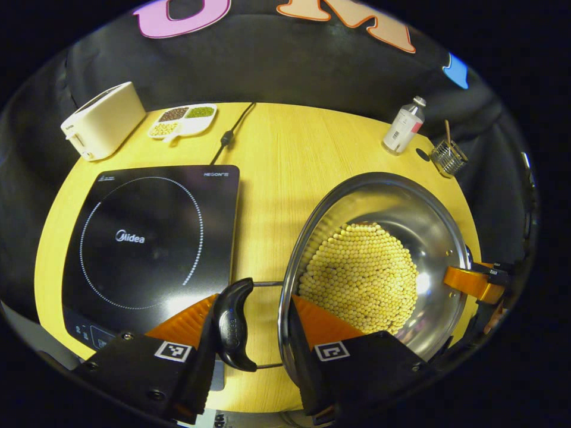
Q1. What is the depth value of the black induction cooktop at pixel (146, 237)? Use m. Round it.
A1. That's 0.17 metres.

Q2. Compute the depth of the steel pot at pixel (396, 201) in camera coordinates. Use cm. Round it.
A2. 20 centimetres.

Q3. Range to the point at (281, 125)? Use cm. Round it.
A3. Its depth is about 38 centimetres.

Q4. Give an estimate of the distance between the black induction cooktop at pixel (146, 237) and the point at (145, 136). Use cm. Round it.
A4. About 34 centimetres apart.

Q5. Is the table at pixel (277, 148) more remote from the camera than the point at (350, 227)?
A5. Yes

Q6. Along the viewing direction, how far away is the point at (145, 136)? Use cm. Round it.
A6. Maybe 33 centimetres.

